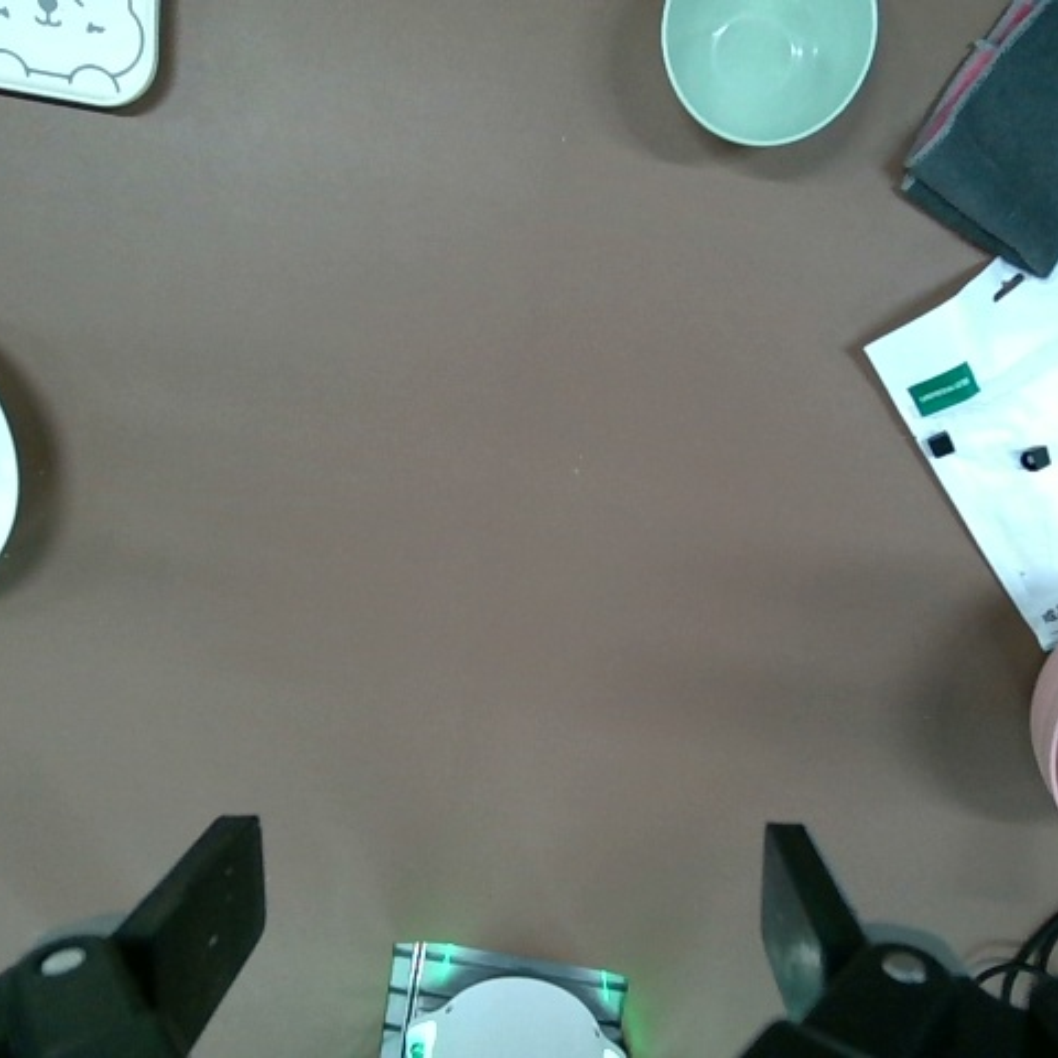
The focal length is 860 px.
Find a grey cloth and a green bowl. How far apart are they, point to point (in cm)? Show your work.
Grey cloth: pixel (1045, 122), depth ≈ 51.7 cm
Green bowl: pixel (770, 62), depth ≈ 51.6 cm
Offset in the image plane ≈ 17.2 cm
Depth offset = 51.7 - 51.6 = 0.1 cm
Total distance = √(offset in the image plane² + depth offset²) = √(17.2² + 0.1²) = 17.2 cm
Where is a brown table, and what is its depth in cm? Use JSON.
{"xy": [461, 441], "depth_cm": 59.0}
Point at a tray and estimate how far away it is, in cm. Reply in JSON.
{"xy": [20, 45], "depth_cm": 52.5}
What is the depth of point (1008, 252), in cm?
53.7
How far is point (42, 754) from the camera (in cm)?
65.9
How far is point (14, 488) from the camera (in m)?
0.573
